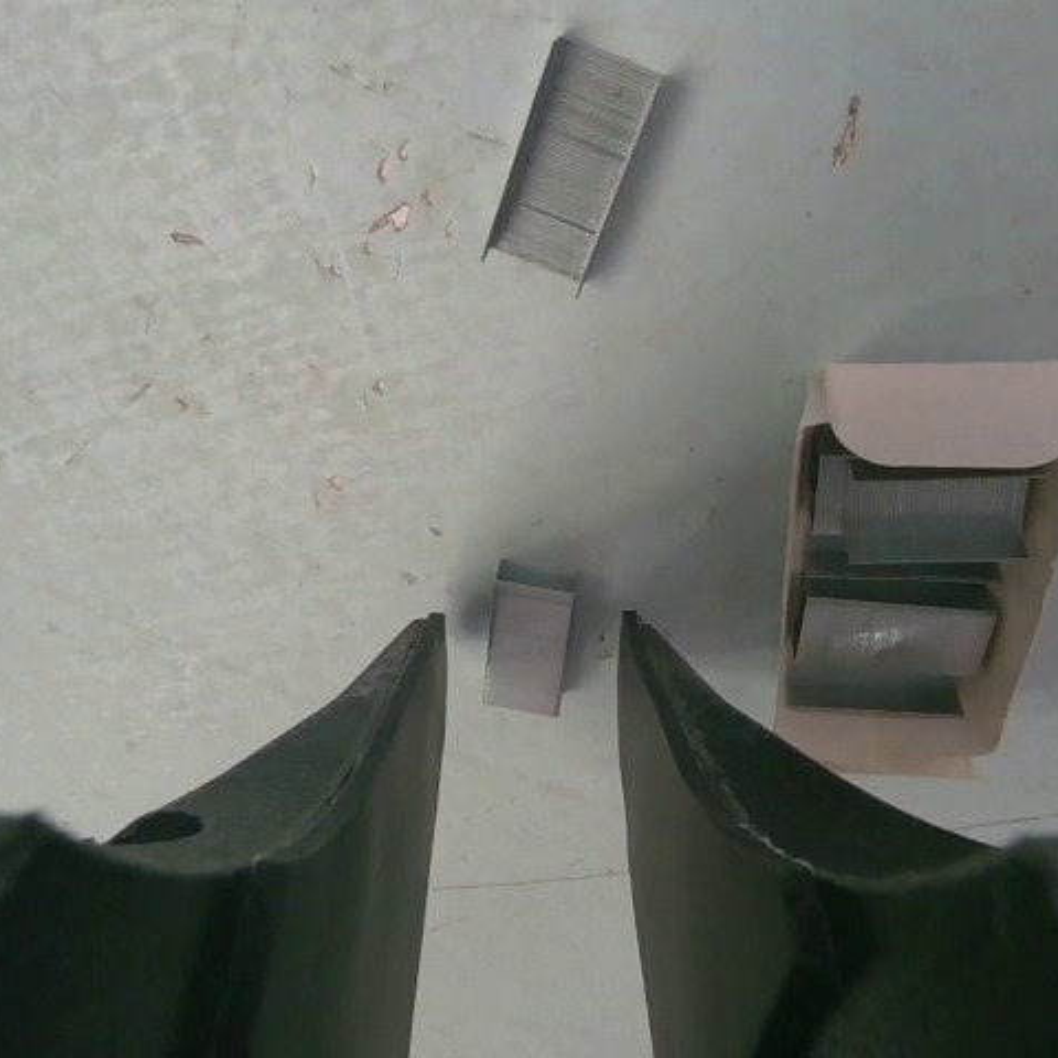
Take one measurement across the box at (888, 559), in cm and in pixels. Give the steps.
Real span ~ 3.3 cm
Endpoints: (788, 552), (1052, 573)
Span in pixels = sqrt((1052 - 788)**2 + (573 - 552)**2) = 265 px
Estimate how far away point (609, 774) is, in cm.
17.1
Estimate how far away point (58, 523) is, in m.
0.157
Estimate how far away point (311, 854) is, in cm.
6.2
